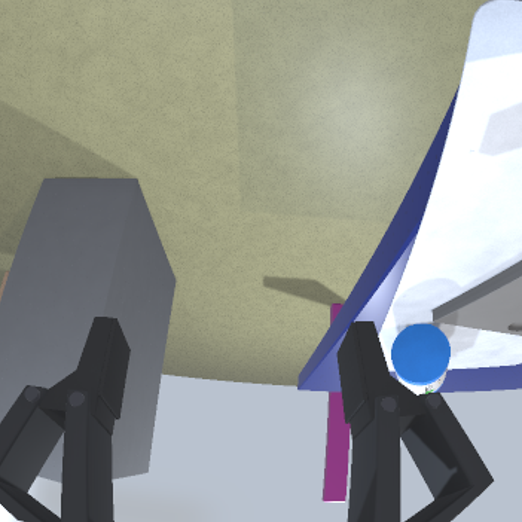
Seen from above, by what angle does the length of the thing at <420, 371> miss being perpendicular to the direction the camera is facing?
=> 67°
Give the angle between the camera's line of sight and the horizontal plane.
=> 27°
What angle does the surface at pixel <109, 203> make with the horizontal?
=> 90°
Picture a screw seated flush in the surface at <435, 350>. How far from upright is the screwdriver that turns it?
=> 90°
